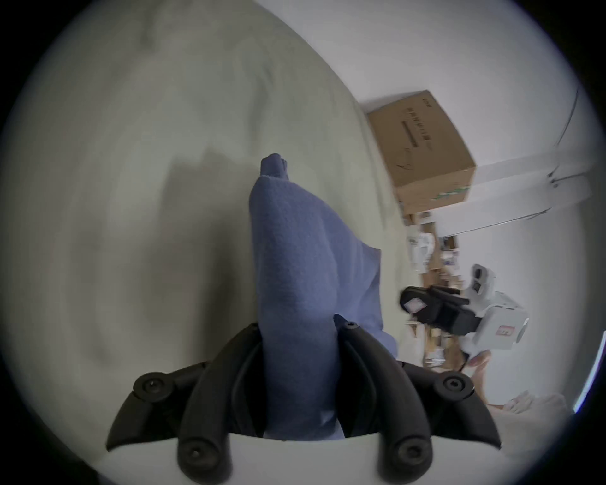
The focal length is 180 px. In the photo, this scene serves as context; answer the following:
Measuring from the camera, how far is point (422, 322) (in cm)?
19.1

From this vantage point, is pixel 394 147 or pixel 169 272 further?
pixel 394 147

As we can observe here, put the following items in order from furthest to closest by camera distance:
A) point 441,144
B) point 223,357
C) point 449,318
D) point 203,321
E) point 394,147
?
point 394,147
point 441,144
point 449,318
point 203,321
point 223,357

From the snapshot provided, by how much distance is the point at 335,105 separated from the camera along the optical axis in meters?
0.402

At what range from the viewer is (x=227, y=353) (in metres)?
0.064

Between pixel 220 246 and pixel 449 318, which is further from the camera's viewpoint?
pixel 449 318

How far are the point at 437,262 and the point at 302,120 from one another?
1925 mm

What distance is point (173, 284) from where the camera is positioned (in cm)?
8.0

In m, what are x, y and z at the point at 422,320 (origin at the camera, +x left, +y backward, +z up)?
(-0.159, -0.192, -0.102)

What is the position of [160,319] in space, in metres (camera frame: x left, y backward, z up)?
(0.075, -0.070, -0.040)

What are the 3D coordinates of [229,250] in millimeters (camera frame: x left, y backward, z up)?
(49, -112, -5)

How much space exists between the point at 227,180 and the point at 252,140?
0.181ft

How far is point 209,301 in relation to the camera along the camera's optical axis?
0.094 metres

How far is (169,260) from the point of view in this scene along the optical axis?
8.0 centimetres

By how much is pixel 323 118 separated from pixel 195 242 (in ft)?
1.081

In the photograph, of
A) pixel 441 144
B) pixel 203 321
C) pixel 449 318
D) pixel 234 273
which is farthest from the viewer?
pixel 441 144

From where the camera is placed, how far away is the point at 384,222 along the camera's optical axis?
45.8 cm

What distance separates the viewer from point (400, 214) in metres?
0.806

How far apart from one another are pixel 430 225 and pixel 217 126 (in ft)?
6.909

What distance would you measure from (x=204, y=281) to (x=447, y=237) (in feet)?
10.501

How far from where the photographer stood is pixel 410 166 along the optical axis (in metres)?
0.788

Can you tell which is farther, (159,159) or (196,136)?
(196,136)

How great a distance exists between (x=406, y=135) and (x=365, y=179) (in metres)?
0.750
